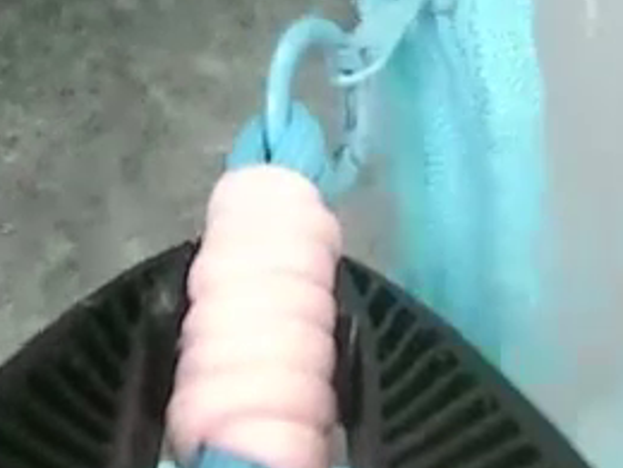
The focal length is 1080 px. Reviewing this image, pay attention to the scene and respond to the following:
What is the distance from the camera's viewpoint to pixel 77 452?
99 mm

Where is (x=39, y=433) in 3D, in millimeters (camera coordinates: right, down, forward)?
(-25, 18, 101)

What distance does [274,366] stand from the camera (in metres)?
0.119

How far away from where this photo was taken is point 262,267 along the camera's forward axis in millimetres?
124

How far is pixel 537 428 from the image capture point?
0.104 metres

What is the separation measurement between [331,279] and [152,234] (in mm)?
115

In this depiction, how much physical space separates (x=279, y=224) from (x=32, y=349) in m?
0.032

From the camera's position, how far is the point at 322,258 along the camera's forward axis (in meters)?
0.128

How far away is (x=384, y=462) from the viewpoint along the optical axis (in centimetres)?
10.1

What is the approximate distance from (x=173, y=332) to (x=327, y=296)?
18 millimetres

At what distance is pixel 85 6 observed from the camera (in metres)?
0.233

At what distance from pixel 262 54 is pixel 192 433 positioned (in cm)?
13.8

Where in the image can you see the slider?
(382, 30)

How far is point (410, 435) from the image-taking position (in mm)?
105

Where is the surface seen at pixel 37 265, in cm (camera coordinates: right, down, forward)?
(-5.9, 0.6, 23.5)

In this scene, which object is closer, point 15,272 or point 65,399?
point 65,399

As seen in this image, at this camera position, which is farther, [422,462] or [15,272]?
[15,272]
